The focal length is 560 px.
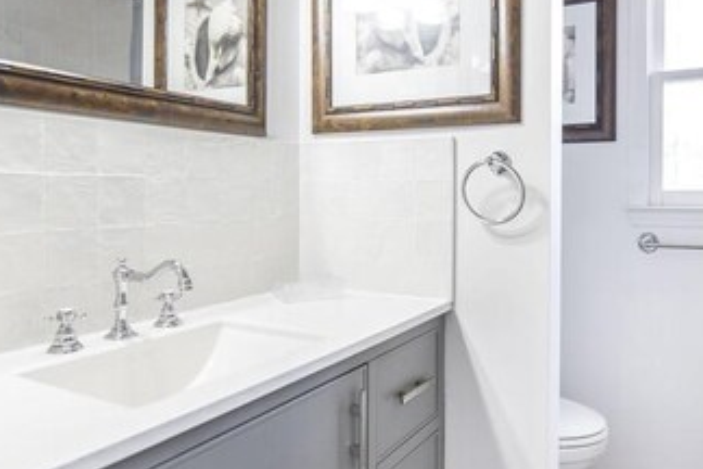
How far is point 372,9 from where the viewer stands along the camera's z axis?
155 cm

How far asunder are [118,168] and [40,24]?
0.31 m

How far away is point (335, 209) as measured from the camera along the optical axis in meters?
1.67

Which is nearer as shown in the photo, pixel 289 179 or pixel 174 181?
pixel 174 181

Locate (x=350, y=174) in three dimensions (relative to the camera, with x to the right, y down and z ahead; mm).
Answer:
(8, -181, 1632)

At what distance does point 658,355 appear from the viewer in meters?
2.04

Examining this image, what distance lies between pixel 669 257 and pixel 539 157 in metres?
1.05

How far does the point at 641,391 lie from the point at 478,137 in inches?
53.3

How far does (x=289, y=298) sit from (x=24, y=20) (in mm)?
866

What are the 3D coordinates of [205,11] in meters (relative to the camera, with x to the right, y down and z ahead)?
(-0.36, -0.58, 1.44)

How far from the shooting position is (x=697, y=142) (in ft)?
6.39

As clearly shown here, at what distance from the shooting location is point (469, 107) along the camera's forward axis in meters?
1.40

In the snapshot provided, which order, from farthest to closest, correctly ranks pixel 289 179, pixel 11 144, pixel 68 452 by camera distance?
1. pixel 289 179
2. pixel 11 144
3. pixel 68 452

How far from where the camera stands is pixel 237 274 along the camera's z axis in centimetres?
157

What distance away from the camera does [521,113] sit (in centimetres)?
134

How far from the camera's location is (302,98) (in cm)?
172

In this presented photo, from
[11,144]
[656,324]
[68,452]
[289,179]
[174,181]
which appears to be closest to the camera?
[68,452]

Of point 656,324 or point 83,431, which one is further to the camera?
point 656,324

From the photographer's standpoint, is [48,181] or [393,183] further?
[393,183]

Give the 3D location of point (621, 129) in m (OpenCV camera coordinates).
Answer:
(1.07, -0.42, 2.05)

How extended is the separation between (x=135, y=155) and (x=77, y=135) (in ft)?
0.44

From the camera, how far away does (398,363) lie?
1.30 meters

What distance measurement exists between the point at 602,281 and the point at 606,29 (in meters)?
1.01
